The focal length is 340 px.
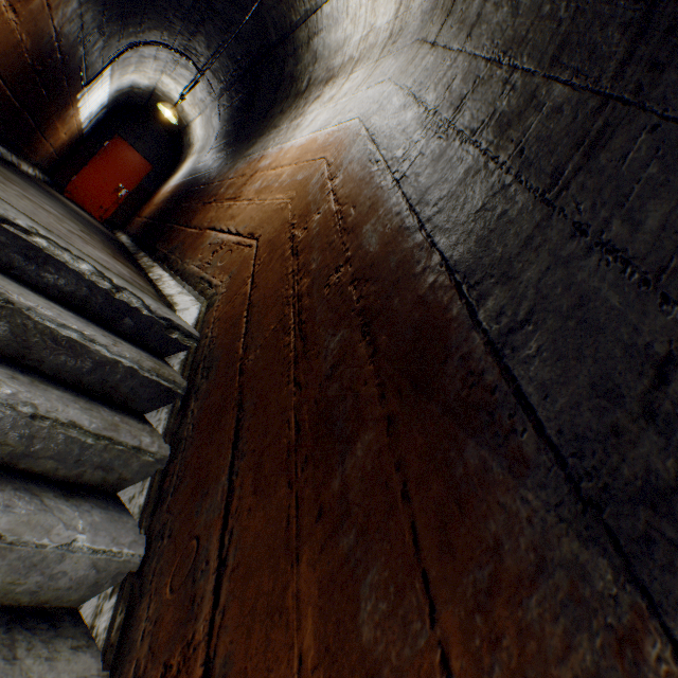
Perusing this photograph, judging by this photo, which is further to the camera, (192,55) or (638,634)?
(192,55)

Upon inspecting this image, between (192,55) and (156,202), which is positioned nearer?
(192,55)

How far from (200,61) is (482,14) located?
559 centimetres

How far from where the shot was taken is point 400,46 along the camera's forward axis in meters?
2.28

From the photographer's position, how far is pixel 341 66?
2.94 m

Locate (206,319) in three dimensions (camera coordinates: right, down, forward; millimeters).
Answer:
(-691, -102, 1762)

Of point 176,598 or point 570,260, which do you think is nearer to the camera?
point 570,260

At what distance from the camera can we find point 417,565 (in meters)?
0.57

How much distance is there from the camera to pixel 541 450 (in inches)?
21.8

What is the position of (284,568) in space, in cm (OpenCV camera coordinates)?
(-12, 48, 72)

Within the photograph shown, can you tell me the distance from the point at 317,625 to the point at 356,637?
9 cm

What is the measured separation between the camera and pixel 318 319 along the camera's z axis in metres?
1.14

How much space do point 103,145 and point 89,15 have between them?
6623mm

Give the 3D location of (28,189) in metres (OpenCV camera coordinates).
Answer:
(-2.65, -1.28, 2.89)

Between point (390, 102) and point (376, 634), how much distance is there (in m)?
2.24

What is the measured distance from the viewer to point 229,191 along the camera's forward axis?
10.4 ft

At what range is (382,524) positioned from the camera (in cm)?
64

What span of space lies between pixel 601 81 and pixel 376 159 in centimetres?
86

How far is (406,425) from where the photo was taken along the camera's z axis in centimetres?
73

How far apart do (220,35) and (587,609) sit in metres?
6.37

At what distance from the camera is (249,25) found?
4.09 metres

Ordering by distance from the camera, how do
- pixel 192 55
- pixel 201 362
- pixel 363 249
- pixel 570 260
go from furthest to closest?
pixel 192 55 > pixel 201 362 > pixel 363 249 > pixel 570 260

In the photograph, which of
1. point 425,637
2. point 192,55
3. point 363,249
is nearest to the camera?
point 425,637
